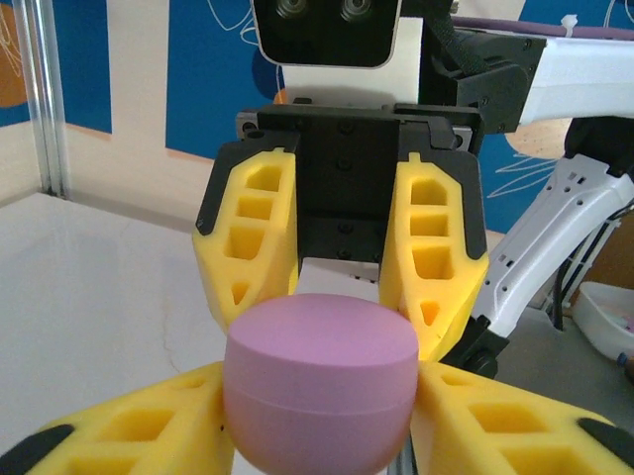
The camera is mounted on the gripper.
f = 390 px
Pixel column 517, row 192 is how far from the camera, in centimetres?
Approximately 67.3 centimetres.
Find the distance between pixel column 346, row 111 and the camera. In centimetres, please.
Approximately 14.2 centimetres.
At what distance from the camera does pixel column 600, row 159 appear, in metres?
Approximately 0.373 metres.
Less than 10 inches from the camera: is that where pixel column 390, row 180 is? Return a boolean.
True
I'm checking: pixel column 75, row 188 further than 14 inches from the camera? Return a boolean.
True
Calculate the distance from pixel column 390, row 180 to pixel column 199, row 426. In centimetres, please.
Approximately 11.2 centimetres.
